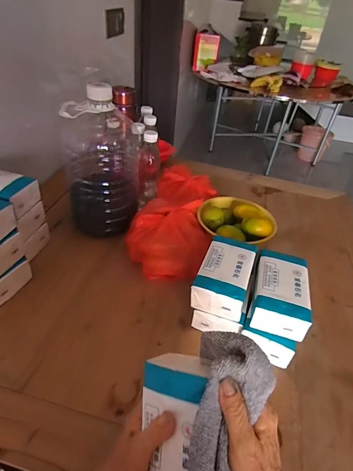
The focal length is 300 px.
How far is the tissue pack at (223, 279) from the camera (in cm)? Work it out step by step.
Edges: (232, 239), (211, 314)
Physical size ≈ 14.6 cm
Size in the image = √((232 − 211)² + (314 − 239)²) = 78 px
Distance from the camera = focal length × physical size ÷ size in the image = 300 × 14.6 ÷ 78 = 56.2 cm
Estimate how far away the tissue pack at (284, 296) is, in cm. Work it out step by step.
Edges: (280, 253), (281, 337)
Physical size ≈ 15.1 cm
Size in the image = √((281 − 280)² + (337 − 253)²) = 84 px
Distance from the camera = focal length × physical size ÷ size in the image = 300 × 15.1 ÷ 84 = 53.9 cm
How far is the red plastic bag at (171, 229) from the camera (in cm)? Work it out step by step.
Edges: (199, 174), (150, 279)
Physical size ≈ 29.5 cm
Size in the image = √((199 − 150)² + (279 − 174)²) = 116 px
Distance from the camera = focal length × physical size ÷ size in the image = 300 × 29.5 ÷ 116 = 76.3 cm
